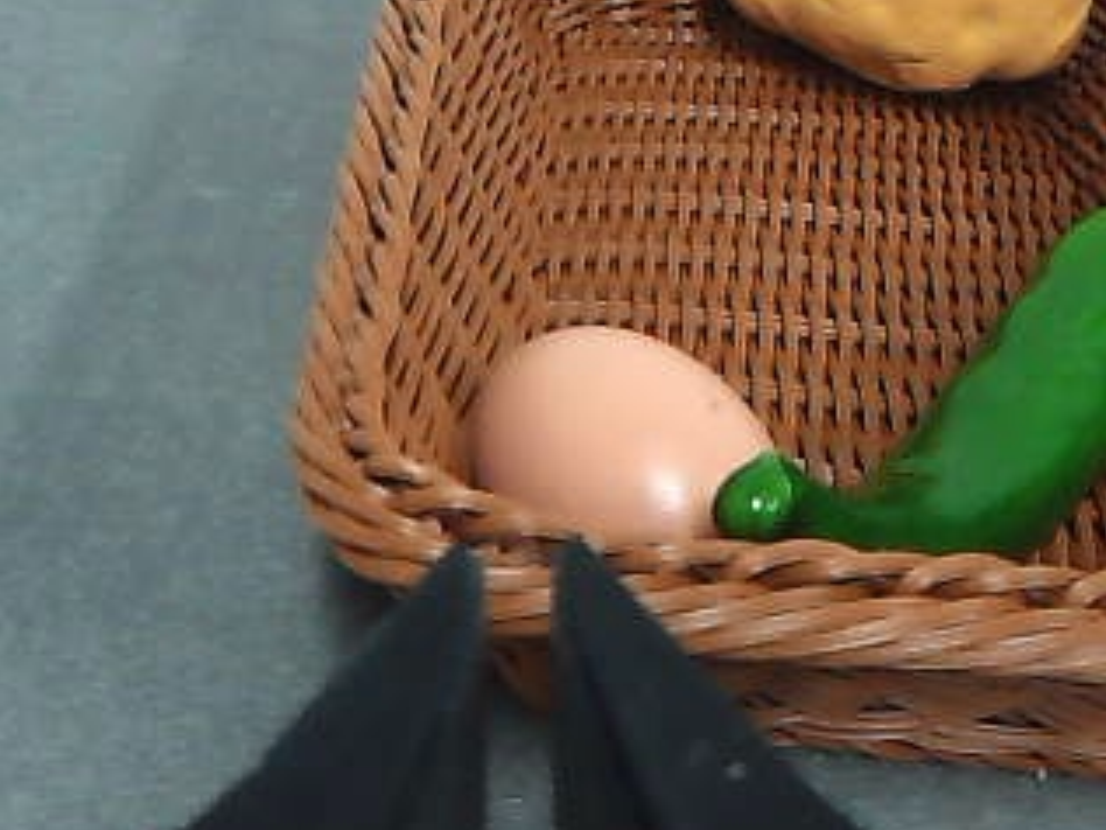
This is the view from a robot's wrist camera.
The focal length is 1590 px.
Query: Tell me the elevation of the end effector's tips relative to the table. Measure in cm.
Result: Roughly 11.6 cm
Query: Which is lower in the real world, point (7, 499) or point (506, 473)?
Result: Point (7, 499)
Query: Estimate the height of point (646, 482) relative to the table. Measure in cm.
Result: Roughly 4.4 cm
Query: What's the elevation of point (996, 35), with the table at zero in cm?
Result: Roughly 4.0 cm
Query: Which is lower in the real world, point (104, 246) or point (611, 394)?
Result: Point (104, 246)
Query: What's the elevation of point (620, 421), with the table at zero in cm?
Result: Roughly 4.6 cm
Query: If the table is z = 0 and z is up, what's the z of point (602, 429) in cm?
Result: Roughly 4.5 cm
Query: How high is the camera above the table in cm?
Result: Roughly 20.8 cm
